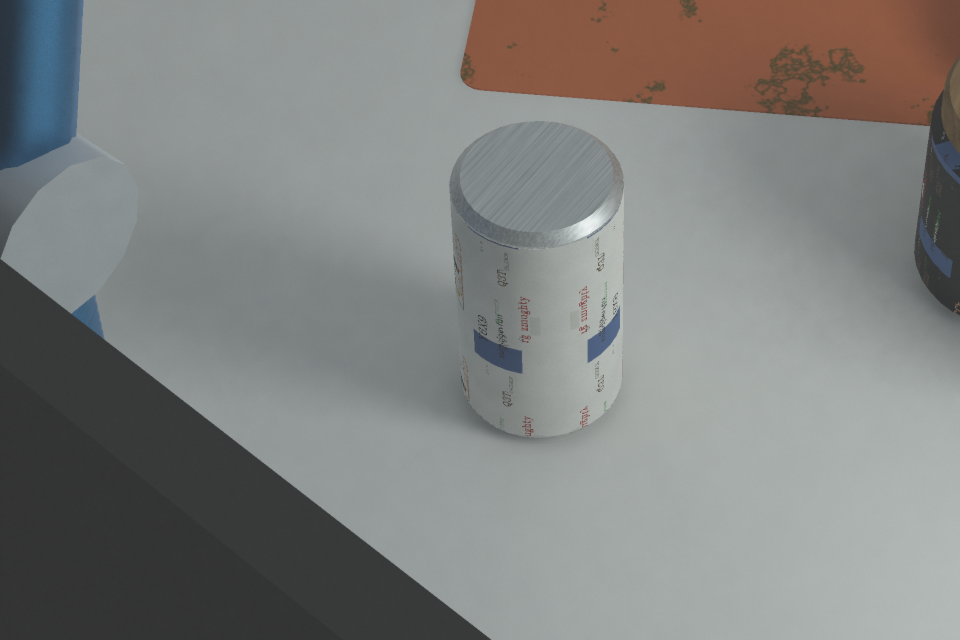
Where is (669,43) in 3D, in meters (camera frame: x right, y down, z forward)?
(0.087, -0.127, 1.229)

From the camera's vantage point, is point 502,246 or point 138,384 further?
point 502,246

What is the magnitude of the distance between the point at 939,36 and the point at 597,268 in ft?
0.957

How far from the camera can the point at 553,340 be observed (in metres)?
1.032

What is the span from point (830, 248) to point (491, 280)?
0.645 ft

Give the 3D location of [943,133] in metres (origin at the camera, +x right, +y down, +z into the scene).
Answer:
(0.185, -0.074, 1.068)

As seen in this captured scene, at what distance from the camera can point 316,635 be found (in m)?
0.544

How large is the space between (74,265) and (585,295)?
0.656 feet

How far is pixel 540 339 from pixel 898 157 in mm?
232

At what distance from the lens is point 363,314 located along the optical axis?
112.9 centimetres

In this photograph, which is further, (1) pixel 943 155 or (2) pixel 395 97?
(2) pixel 395 97

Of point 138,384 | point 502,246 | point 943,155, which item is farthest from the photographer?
point 943,155

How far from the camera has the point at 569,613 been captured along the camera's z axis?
1026mm

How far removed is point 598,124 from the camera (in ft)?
3.929

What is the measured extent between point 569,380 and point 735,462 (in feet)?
0.253

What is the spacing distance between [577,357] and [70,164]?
0.233 metres

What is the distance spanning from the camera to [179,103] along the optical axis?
3.987ft

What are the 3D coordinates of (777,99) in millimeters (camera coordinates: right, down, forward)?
(134, -99, 1203)

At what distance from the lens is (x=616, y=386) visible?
42.65 inches

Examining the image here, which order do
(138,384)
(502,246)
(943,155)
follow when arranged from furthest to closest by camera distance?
(943,155)
(502,246)
(138,384)

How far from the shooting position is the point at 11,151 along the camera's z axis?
2.964ft

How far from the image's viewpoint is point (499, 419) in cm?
107.6
